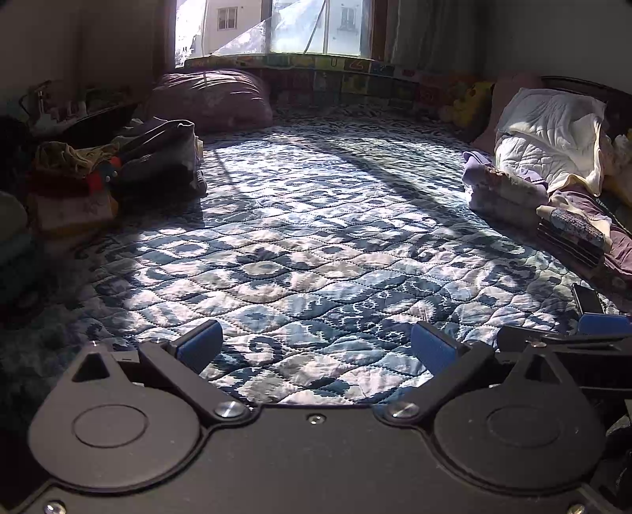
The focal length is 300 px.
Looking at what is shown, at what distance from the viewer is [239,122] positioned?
1.264m

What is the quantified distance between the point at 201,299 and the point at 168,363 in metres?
0.303

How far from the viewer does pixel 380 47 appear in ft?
5.086

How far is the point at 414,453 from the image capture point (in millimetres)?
46

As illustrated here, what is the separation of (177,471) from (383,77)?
2.039 m

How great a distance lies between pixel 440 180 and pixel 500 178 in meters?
0.245

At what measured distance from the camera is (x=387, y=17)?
1414 mm

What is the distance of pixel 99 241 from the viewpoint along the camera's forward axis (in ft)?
1.472

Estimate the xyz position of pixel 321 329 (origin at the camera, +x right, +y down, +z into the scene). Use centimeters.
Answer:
(0.5, 8.6, 33.6)

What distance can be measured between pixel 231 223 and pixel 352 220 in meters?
0.227

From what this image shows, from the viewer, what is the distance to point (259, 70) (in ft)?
5.109

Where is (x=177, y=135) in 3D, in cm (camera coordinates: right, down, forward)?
(-32.7, -27.8, 59.4)

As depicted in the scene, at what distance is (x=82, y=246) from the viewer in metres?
0.429

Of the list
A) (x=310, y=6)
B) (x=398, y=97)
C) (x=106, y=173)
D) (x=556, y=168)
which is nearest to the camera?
(x=106, y=173)

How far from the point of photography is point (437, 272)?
0.437 meters

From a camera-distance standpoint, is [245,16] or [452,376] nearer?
[452,376]

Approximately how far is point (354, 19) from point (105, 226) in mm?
1914

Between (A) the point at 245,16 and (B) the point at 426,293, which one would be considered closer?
(B) the point at 426,293

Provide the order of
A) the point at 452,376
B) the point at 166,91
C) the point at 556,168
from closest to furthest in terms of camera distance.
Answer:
the point at 452,376
the point at 556,168
the point at 166,91

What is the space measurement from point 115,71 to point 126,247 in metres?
1.917

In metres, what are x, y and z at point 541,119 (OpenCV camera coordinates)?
(0.832, -0.502, 0.768)

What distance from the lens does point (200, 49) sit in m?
1.437

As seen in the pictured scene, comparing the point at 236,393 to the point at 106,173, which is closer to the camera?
the point at 236,393
